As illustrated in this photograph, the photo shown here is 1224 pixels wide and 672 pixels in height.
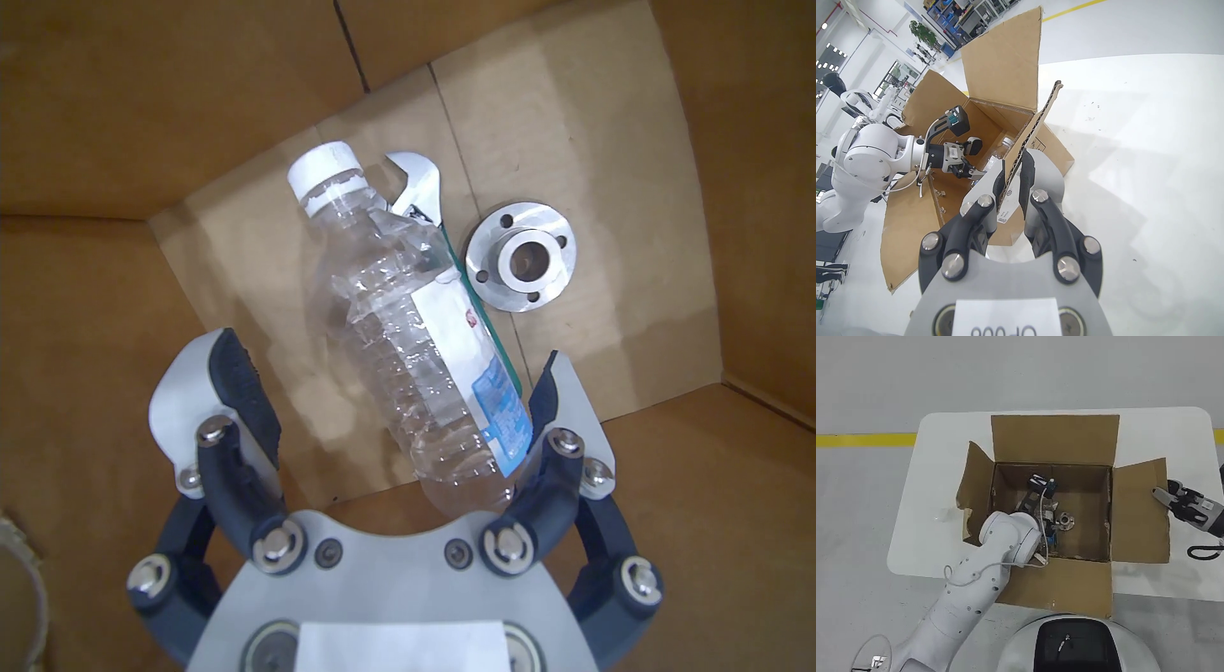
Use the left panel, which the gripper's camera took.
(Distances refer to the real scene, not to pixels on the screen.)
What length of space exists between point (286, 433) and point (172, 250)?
0.443 ft

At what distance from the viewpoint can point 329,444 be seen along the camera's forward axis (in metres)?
0.209

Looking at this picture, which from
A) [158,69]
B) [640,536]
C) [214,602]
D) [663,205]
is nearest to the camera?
[214,602]

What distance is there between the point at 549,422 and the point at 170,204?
8.50 inches

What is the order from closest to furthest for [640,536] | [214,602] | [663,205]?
[214,602] → [640,536] → [663,205]

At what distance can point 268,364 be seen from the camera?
0.639 ft

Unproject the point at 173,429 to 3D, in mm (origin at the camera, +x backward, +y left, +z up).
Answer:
(-82, 62, -25)

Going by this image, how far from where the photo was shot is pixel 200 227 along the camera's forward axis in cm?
17.3

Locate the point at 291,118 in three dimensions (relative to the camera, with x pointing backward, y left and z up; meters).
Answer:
(-0.143, 0.051, 0.107)

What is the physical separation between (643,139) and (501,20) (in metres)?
0.091

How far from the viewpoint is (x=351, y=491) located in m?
0.217

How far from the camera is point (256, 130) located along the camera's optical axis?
140mm

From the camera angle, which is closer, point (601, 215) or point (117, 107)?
point (117, 107)

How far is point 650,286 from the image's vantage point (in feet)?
0.542

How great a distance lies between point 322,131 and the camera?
0.154 meters

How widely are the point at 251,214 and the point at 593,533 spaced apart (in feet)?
0.662

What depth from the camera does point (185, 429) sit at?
0.270ft

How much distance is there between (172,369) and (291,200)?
0.379 feet

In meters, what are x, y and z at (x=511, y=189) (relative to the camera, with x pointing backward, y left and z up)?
(-0.156, -0.059, 0.078)

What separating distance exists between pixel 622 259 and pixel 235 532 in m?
0.205

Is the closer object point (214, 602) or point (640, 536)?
point (214, 602)

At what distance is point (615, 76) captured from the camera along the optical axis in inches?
5.40
